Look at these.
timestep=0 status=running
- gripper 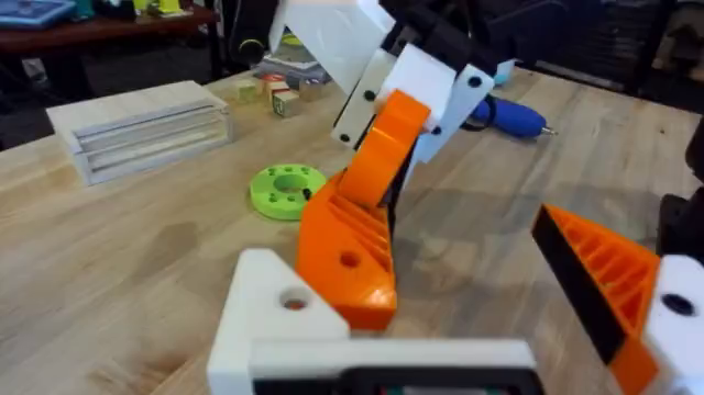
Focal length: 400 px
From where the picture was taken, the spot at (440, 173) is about twenty-one inches away.
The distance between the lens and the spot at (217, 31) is one hundred eight inches.
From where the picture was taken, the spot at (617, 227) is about eighteen inches away.
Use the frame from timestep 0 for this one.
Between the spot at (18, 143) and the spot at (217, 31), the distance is fifty-four inches.
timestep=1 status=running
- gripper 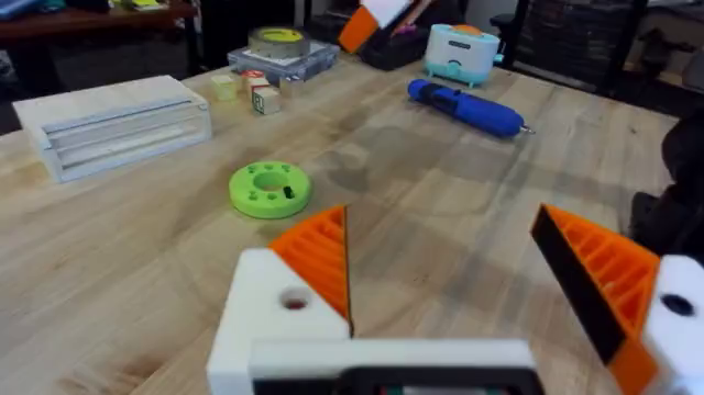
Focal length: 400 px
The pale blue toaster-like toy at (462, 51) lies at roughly thirty inches from the camera.
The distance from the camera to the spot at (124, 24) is fifty-one inches.
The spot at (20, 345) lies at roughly eleven inches from the camera.
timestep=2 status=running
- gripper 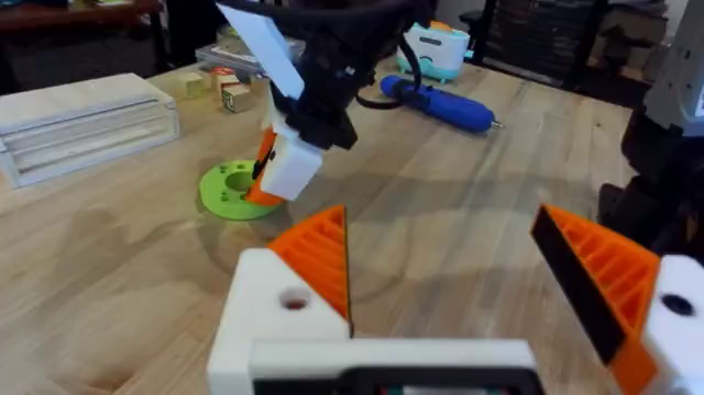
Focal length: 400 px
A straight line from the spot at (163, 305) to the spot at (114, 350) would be two inches long.
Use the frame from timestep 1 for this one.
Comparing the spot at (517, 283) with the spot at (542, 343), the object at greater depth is the spot at (517, 283).
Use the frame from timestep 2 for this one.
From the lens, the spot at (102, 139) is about nineteen inches away.
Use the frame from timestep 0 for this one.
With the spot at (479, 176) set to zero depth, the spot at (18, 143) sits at sixty-two inches.
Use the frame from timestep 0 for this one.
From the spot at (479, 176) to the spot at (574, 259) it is sixteen inches.
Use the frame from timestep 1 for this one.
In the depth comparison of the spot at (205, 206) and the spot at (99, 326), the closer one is the spot at (99, 326).
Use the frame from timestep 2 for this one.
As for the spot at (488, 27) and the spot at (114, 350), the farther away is the spot at (488, 27).
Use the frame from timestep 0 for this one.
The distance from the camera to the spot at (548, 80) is thirty-four inches.
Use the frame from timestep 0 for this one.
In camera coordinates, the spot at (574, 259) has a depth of six inches.
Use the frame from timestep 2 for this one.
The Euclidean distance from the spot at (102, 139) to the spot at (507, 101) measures twenty-seven inches.
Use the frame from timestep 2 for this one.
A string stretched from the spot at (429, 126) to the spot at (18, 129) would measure twenty-one inches.
